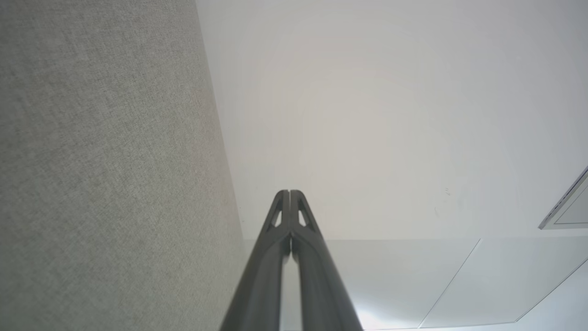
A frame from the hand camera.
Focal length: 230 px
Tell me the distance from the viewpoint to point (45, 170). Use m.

Roughly 0.118 metres from the viewpoint.

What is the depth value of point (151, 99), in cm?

20.5 centimetres from the camera.

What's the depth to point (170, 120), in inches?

Maybe 9.3 inches.

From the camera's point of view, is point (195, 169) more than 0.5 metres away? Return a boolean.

False

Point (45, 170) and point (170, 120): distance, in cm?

They're about 12.7 centimetres apart.

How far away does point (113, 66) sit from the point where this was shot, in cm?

Around 16.2 centimetres.

